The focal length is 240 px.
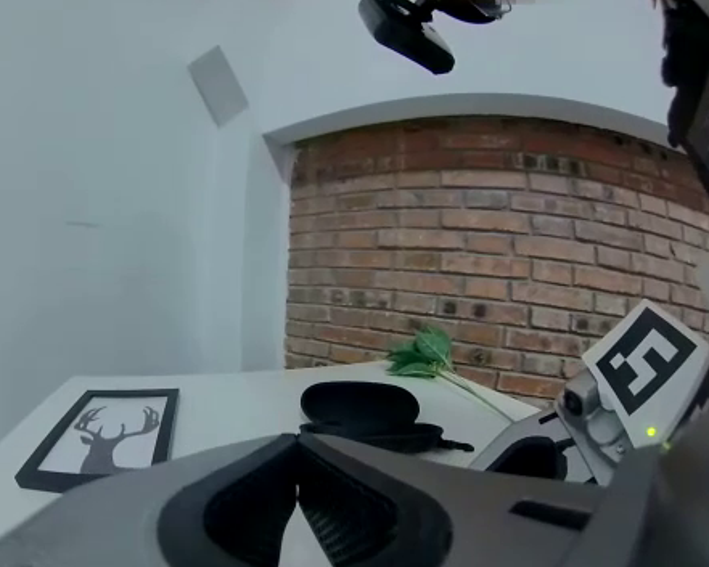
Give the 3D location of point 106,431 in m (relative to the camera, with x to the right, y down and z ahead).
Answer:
(-0.277, 0.168, 0.153)

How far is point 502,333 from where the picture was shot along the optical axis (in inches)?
24.22

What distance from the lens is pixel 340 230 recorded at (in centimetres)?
76.2

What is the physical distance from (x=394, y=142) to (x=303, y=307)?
0.596 m

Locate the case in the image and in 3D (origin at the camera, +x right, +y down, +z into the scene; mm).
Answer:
(367, 407), at (25, 178, 329)

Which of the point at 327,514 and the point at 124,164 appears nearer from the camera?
the point at 327,514

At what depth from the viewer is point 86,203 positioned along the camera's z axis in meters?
0.317

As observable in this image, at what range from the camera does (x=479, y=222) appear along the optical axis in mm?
647

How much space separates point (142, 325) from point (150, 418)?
37.2 centimetres

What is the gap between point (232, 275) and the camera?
0.634 metres

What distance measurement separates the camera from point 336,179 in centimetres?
77.1

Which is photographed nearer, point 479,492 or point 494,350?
point 479,492

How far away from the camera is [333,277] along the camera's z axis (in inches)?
29.93

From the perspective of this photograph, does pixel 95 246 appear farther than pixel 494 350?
No

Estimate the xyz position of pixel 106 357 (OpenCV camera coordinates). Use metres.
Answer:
(-0.556, 0.157, 0.353)

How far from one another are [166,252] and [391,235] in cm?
62.9

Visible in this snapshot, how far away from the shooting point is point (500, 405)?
39.1cm

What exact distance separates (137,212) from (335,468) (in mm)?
684
